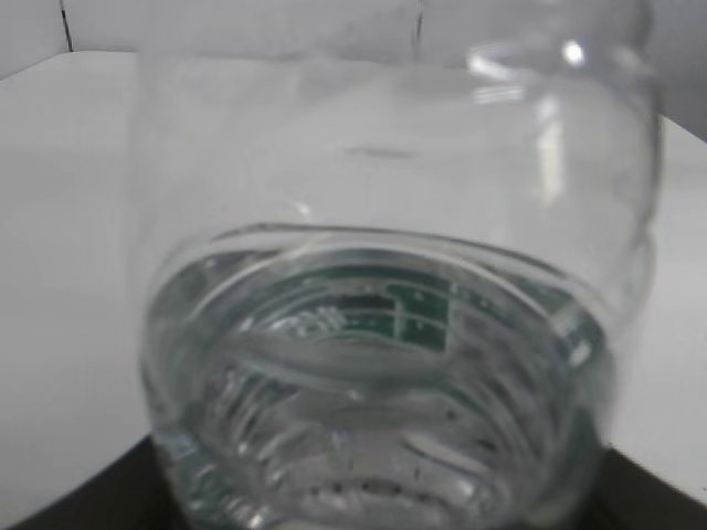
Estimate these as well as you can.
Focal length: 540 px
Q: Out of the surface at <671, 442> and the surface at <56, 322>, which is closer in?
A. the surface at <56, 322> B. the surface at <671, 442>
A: B
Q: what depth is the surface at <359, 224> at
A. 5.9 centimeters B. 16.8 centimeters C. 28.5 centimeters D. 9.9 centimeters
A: C
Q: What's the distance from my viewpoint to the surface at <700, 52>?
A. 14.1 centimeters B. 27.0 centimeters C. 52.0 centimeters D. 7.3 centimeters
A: C
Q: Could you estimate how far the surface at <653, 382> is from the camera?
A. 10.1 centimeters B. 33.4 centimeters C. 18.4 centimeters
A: C
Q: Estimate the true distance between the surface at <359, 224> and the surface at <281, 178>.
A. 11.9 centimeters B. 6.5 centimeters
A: B
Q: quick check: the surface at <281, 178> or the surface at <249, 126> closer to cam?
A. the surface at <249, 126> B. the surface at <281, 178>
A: B
